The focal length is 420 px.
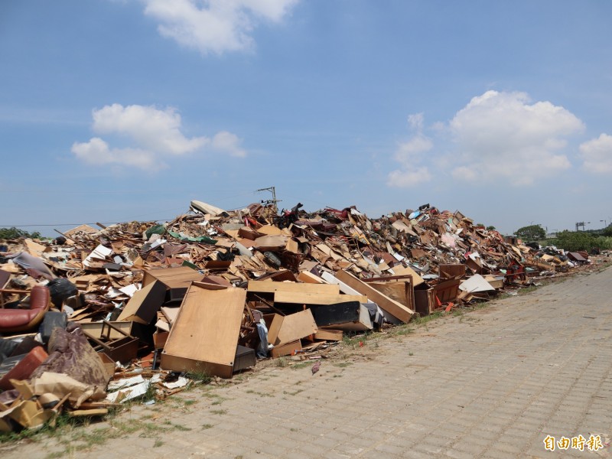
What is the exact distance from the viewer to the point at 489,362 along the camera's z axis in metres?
5.63

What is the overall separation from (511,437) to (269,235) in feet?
29.0

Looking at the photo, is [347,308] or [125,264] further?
[125,264]

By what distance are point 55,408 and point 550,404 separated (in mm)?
4512

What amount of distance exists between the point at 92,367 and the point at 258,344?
2568mm

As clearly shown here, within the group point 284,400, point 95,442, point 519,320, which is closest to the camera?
point 95,442

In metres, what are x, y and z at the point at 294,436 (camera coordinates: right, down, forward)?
(-0.09, 1.76, 3.56)

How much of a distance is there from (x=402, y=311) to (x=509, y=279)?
810 cm

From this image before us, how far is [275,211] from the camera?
47.4 feet

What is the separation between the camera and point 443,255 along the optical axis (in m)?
15.7

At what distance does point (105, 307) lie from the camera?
6973mm

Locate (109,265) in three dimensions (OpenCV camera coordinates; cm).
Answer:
(-412, 76, 878)

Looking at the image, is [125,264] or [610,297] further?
[610,297]

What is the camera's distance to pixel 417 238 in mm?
16281

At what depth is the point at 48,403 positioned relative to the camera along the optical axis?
3611mm

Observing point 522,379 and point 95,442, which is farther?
point 522,379

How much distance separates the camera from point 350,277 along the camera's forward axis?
9.10 metres

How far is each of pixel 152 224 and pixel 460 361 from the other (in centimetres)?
1031

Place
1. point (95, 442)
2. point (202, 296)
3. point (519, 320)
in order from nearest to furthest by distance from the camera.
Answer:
point (95, 442), point (202, 296), point (519, 320)

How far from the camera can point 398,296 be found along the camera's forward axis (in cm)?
917

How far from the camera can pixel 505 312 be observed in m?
9.89

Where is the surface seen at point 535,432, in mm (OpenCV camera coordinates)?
(1869, 1651, 3410)

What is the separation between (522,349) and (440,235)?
451 inches
